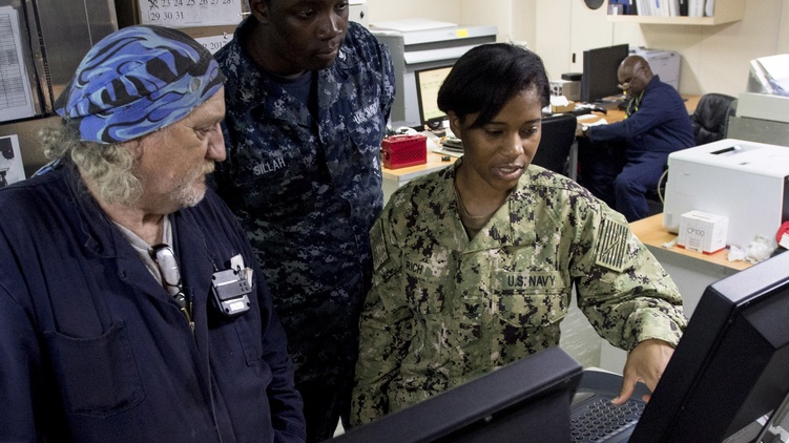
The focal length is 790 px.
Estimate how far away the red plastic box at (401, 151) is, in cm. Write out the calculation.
Endpoints: (381, 151), (427, 151)
Real size ≈ 24.7 cm
Size in the image = 427 - 381 = 46 px
Depth = focal length * real size / size in the image = 790 * 24.7 / 46 = 424.2 cm
